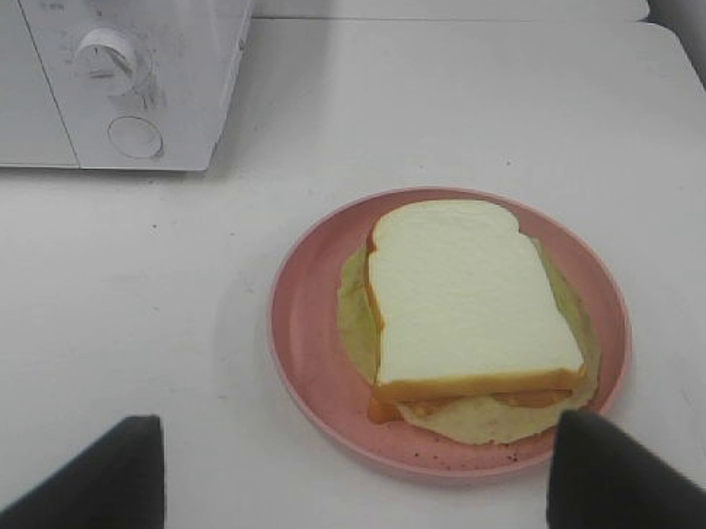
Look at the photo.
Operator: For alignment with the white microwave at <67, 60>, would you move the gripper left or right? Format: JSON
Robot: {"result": "left"}
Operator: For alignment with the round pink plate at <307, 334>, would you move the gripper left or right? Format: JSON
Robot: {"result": "left"}
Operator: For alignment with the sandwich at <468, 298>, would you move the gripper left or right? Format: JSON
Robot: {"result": "right"}
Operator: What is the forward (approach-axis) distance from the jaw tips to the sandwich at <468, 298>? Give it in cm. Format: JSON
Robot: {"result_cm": 27}
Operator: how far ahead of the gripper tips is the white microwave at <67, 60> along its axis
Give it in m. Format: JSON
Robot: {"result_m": 0.38}
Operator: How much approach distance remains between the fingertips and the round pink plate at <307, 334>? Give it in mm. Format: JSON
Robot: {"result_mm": 297}
